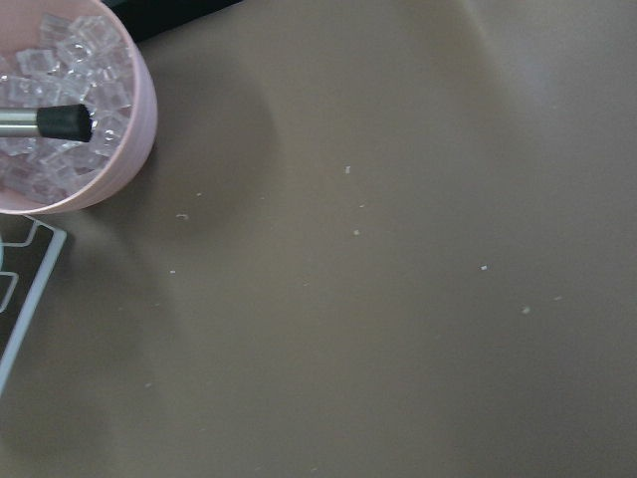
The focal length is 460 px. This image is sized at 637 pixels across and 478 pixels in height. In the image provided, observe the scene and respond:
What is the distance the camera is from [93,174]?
1.347 feet

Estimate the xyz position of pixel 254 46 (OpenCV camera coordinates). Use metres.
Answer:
(-0.063, -0.191, 0.453)

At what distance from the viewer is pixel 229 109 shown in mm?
450

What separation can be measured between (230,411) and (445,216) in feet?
0.852

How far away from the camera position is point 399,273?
0.409m

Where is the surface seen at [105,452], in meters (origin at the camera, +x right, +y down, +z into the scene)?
(-0.200, 0.197, 0.431)

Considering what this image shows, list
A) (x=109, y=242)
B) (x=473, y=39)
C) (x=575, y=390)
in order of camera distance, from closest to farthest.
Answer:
(x=575, y=390), (x=473, y=39), (x=109, y=242)

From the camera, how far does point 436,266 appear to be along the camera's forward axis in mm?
405

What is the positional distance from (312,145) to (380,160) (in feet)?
0.216

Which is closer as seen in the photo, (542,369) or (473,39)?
(542,369)

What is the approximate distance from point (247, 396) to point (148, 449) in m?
0.106

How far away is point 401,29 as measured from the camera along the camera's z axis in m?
0.433

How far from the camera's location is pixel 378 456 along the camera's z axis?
394mm

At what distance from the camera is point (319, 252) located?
42.1 cm

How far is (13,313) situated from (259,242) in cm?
25.6

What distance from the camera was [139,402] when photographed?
0.431 metres

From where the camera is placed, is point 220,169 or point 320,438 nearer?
point 320,438

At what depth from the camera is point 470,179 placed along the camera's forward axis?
40.8 centimetres

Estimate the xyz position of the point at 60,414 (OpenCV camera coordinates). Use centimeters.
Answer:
(-24.8, 16.6, 44.2)

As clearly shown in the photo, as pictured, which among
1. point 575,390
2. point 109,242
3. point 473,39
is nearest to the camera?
point 575,390

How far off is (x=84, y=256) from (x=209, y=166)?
0.153 m

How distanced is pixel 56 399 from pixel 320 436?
0.258 meters

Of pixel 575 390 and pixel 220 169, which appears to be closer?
pixel 575 390
